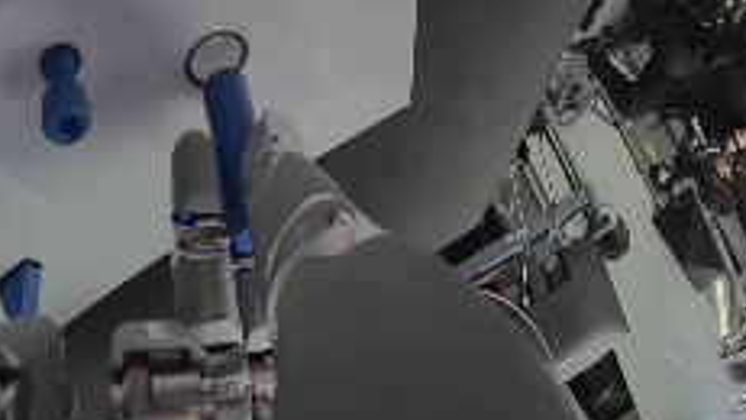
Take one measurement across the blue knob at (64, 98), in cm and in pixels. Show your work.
Real span: about 2.4 cm
Edges: (62, 43), (67, 146)
Span in pixels = sqrt((67 - 62)^2 + (146 - 43)^2) = 103 px
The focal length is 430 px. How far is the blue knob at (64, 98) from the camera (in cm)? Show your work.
Depth = focal length * real span / span in pixels = 430 * 2.4 / 103 = 10.0 cm
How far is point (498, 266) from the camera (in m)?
1.469
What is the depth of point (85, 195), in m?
0.157
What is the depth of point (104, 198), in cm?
16.7
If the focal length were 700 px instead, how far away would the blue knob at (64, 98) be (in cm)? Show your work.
Depth = focal length * real span / span in pixels = 700 * 2.4 / 103 = 16.3 cm
